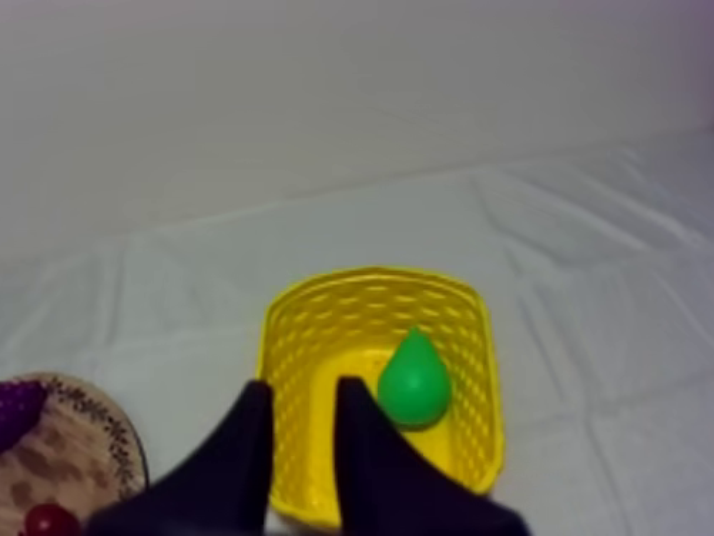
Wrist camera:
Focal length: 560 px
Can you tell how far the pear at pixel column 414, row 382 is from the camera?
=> 446 millimeters
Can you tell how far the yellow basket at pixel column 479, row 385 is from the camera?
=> 417 millimeters
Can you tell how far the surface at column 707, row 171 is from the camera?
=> 667 millimeters
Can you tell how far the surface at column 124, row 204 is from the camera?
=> 644 millimeters
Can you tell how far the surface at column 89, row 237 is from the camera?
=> 662 millimeters
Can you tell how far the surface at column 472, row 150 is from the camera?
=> 685 millimeters
